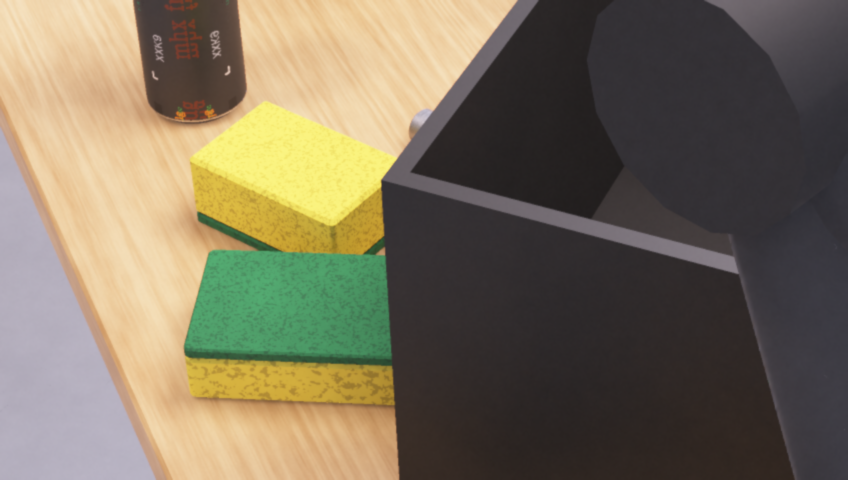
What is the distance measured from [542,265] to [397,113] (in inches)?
13.40

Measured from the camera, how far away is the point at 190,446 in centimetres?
92.7

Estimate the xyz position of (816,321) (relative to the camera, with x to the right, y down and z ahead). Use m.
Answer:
(0.111, 0.023, 0.601)

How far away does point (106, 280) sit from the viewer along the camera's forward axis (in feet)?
3.33

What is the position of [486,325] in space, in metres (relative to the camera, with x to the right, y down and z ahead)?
(0.024, 0.033, 0.815)

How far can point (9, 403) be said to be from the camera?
2.01m

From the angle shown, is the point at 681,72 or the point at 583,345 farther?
the point at 583,345

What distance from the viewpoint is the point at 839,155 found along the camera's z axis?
0.56m

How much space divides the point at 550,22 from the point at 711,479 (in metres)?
0.21

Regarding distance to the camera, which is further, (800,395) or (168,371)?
(168,371)

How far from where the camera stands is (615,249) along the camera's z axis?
76.2 cm

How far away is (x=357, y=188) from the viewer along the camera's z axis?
3.272ft

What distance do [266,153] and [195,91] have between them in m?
0.09

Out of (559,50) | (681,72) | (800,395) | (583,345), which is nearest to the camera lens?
(681,72)

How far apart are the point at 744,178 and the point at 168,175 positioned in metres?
0.55

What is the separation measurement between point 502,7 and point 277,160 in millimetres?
221

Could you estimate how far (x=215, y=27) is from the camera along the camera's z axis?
1072mm

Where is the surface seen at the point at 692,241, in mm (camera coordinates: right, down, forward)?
(129, 1, 1017)

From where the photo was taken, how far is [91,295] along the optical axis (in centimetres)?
100.7

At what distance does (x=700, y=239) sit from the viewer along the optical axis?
1018 millimetres

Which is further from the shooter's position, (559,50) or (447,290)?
(559,50)

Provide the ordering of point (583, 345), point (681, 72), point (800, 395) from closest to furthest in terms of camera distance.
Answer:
point (681, 72), point (800, 395), point (583, 345)

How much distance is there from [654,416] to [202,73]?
0.38 meters
